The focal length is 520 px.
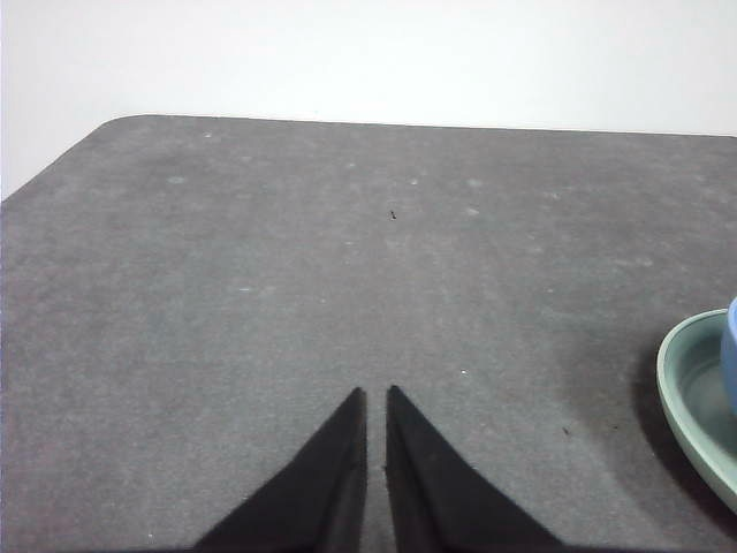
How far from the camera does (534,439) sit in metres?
0.27

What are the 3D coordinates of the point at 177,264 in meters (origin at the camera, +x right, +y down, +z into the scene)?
(-0.150, -0.010, 0.396)

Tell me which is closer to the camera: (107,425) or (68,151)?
(107,425)

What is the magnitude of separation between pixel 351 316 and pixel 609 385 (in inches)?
6.43

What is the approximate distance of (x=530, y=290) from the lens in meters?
0.39

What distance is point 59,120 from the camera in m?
0.69

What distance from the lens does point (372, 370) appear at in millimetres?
308

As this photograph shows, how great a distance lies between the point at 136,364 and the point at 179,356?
0.02m

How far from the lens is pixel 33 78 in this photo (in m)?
0.66

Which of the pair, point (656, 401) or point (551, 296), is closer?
point (656, 401)

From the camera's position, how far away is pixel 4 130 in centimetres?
69.4

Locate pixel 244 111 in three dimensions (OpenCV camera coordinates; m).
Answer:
(-0.177, -0.222, 0.702)

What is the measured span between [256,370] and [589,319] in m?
0.23

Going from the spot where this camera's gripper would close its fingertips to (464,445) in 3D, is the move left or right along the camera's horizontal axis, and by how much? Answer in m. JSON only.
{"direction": "right", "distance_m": 0.043}

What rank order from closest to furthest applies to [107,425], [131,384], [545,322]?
1. [107,425]
2. [131,384]
3. [545,322]

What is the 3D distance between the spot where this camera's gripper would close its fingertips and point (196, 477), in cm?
16.0

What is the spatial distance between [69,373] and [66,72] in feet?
1.74

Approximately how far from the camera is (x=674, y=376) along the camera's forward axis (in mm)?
296

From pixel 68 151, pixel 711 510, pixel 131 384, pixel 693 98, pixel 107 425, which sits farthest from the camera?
pixel 693 98

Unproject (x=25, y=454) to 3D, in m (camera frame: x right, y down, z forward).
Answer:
(-0.167, 0.084, 0.249)

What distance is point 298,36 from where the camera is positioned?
0.66 metres

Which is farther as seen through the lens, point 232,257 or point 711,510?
point 232,257

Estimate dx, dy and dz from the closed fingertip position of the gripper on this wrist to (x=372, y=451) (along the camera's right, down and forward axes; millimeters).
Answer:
(-3, 57, 136)

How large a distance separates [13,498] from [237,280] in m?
0.19

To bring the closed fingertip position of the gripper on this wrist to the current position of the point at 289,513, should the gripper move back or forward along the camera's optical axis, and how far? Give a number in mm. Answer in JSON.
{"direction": "back", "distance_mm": 50}

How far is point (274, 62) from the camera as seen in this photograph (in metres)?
0.67

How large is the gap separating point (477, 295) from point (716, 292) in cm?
18.7
